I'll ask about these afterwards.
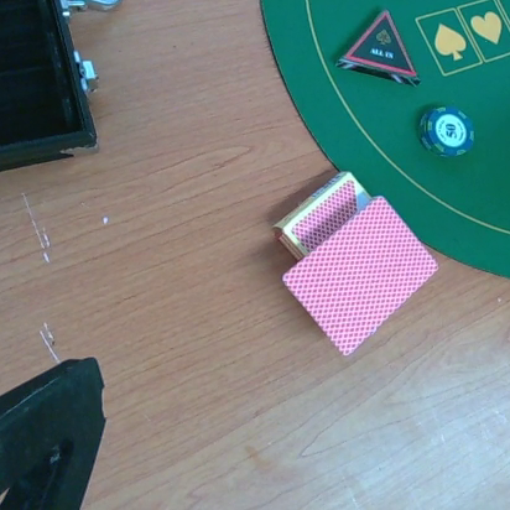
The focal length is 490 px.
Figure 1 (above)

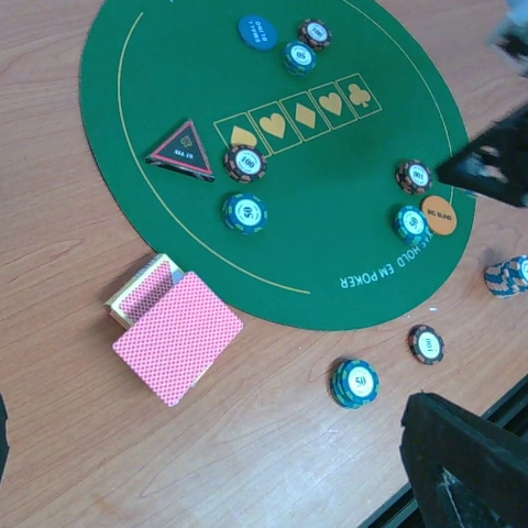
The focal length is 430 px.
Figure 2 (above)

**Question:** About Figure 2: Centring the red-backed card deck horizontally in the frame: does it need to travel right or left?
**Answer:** right

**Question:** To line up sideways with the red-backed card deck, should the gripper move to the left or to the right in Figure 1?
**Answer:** right

